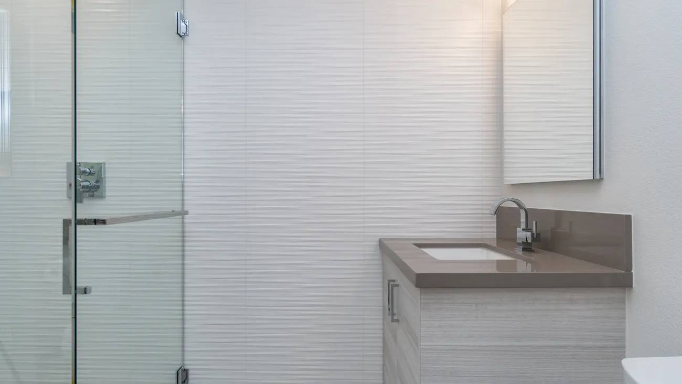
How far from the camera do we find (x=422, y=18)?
2287mm

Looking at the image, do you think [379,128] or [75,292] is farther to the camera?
[379,128]

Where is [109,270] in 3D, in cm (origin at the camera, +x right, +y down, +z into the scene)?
(-76, 26, 154)

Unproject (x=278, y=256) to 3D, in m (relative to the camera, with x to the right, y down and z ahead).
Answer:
(-0.30, 0.31, 2.29)

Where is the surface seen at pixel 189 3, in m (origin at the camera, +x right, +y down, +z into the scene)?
(-0.74, -0.92, 2.31)

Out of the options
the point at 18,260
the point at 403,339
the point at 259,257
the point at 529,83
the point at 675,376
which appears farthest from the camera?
the point at 259,257

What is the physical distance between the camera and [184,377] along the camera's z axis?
2273 millimetres

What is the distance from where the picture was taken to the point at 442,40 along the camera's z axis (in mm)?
2289

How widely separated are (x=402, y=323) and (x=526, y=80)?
1143mm

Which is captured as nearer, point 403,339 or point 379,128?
point 403,339

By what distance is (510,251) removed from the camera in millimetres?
1792

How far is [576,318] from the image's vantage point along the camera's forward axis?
1296 millimetres

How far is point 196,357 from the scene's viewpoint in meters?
2.30

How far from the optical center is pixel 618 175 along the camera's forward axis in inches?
54.2

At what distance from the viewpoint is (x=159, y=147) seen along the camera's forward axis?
78.5 inches

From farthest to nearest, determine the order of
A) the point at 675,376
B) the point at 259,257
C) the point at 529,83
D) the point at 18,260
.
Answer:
the point at 259,257
the point at 529,83
the point at 18,260
the point at 675,376

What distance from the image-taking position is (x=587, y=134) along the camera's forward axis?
152 centimetres

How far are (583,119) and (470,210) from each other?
839mm

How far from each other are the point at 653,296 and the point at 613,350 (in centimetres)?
20

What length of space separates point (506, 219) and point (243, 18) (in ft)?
5.17

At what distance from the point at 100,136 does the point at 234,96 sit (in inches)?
35.6

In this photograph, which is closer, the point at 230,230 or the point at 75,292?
the point at 75,292

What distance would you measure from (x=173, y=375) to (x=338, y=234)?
1.00 metres
